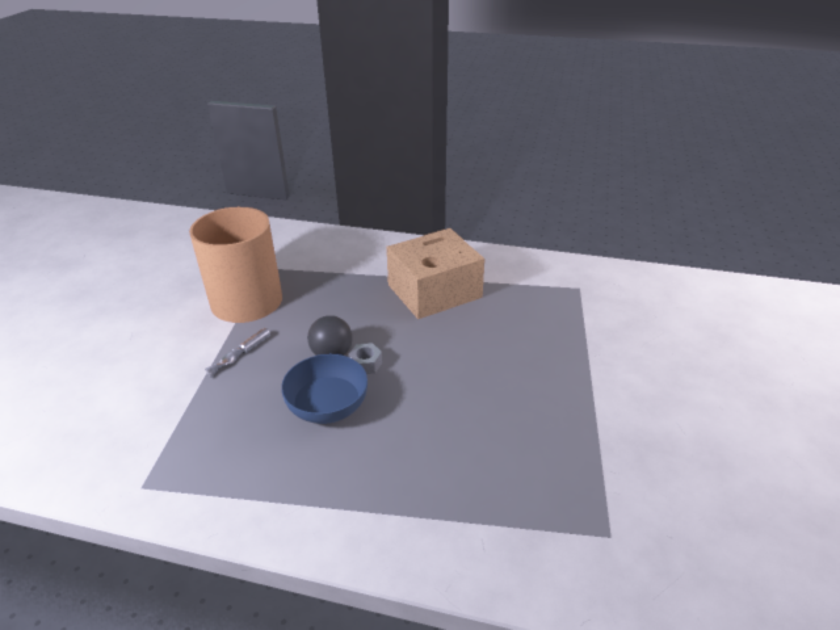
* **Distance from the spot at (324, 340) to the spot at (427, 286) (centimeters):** 14
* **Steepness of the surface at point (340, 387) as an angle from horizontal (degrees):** 0
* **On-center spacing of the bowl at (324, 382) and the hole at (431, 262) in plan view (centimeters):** 21
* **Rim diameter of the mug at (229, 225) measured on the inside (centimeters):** 9
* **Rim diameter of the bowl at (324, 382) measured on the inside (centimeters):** 8
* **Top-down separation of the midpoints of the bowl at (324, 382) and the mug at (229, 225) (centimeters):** 22
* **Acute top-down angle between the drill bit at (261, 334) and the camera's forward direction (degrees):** 36
